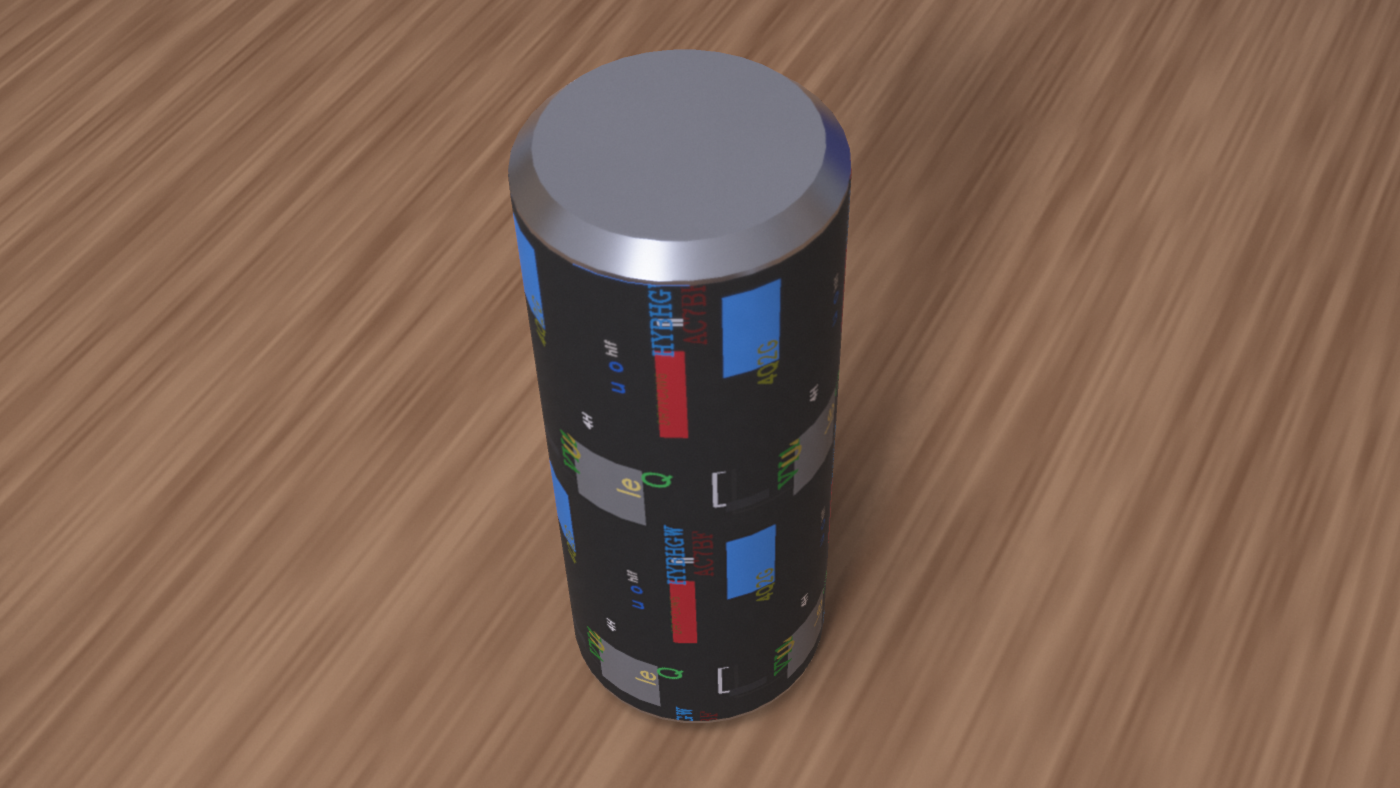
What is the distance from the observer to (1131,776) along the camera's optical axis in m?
0.324

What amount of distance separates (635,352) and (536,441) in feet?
0.463

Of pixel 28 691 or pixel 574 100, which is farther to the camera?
pixel 28 691

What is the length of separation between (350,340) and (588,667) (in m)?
0.117

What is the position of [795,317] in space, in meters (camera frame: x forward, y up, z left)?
(0.250, 0.012, -0.015)

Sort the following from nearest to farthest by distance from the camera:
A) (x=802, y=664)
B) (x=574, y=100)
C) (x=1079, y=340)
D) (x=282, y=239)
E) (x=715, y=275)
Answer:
(x=715, y=275) < (x=574, y=100) < (x=802, y=664) < (x=1079, y=340) < (x=282, y=239)

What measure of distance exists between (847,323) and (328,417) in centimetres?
12.9

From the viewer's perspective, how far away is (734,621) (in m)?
0.303

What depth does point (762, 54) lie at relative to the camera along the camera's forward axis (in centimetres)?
48.0

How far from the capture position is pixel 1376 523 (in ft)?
1.192

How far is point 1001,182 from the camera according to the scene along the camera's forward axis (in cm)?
44.0

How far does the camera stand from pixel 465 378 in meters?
0.398

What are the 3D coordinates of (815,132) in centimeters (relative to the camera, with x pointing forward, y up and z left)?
(24.9, 4.0, -1.8)

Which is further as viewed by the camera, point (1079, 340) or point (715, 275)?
point (1079, 340)

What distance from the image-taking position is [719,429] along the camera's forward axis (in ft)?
0.855

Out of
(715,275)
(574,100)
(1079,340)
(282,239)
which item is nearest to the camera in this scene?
(715,275)

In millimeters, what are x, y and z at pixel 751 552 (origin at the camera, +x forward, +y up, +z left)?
(289, -28, -9)

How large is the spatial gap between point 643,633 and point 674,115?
10.4cm

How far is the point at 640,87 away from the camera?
25.8cm

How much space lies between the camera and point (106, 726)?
0.337 meters

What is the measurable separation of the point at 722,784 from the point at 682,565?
0.061m

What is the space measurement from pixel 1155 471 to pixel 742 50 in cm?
18.5
